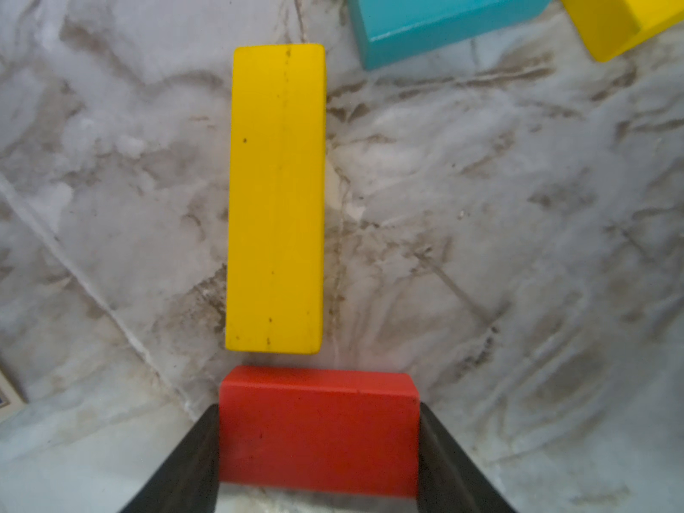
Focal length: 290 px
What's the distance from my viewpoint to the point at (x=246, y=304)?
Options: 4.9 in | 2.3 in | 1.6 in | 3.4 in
3.4 in

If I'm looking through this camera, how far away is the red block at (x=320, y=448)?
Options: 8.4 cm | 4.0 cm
8.4 cm

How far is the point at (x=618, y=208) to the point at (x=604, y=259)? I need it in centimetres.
1.6 cm.

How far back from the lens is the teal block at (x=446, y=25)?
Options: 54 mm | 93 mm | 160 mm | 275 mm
93 mm

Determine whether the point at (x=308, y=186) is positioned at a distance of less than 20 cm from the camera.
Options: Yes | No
Yes

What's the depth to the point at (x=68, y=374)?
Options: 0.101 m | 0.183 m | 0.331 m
0.101 m

